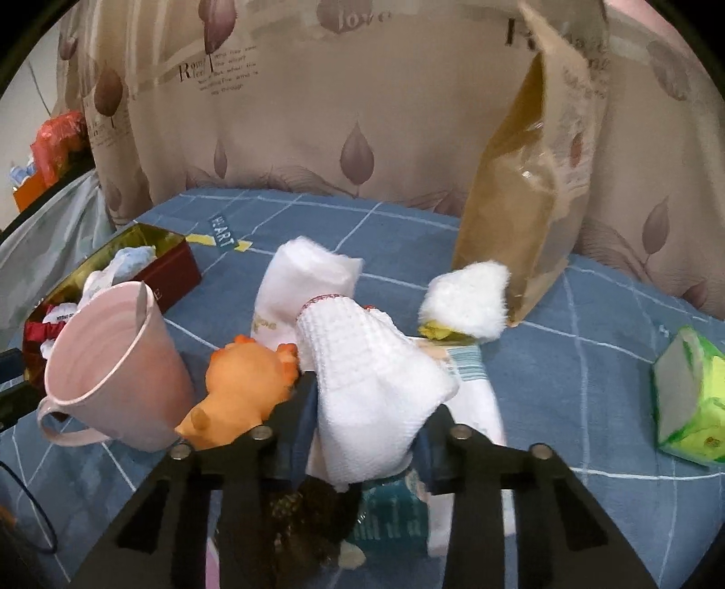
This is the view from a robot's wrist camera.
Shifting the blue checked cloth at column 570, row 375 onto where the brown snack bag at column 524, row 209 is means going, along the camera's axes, 5.2 centimetres left, 11.5 centimetres up and 1.2 centimetres back.
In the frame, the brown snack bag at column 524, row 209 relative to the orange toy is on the right.
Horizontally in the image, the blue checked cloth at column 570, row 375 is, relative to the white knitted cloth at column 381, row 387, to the right.
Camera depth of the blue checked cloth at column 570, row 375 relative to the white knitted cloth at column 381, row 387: farther.
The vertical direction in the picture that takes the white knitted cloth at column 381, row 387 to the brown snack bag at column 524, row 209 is up.
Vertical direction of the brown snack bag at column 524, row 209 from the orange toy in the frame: up
